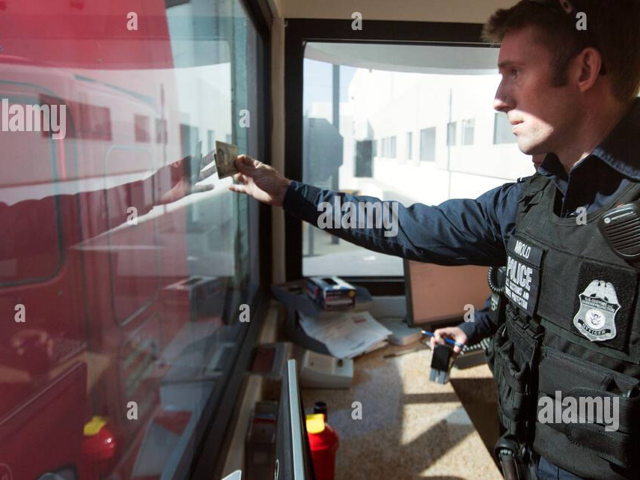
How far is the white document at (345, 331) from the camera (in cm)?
210.5
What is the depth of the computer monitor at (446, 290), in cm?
224.0
